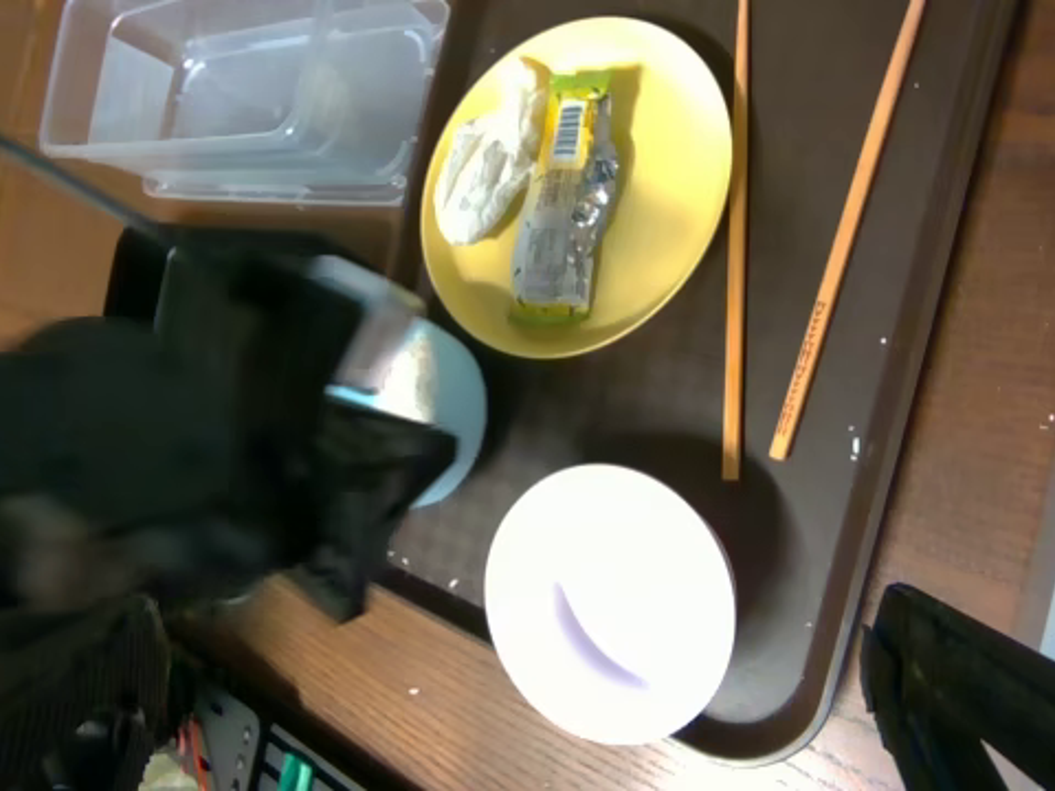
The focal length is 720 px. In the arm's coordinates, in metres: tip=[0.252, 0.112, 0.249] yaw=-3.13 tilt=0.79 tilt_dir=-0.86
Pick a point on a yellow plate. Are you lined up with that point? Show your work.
Yellow plate: pixel (669, 119)
Spot straight below the gripper: (827, 548)
Error right in the picture ≈ -0.060 m
Error up in the picture ≈ 0.210 m
Picture right, in the arm's axes = (cos(yaw), sin(yaw)) = (cos(-3.13), sin(-3.13)) = (-1.000, -0.012)
Picture up, in the arm's axes = (-sin(yaw), cos(yaw)) = (0.012, -1.000)
Move = error right · picture right + error up · picture up = -0.060 · (-1.000, -0.012) + 0.210 · (0.012, -1.000) = (0.063, -0.209) m
Goal = tip + move = (0.252, 0.112) + (0.063, -0.209) = (0.315, -0.097) m
Distance to move = √(0.063² + (-0.209)²) = 0.218 m
Lined up (within 0.02 m)? 0.218 ≥ 0.02, so no
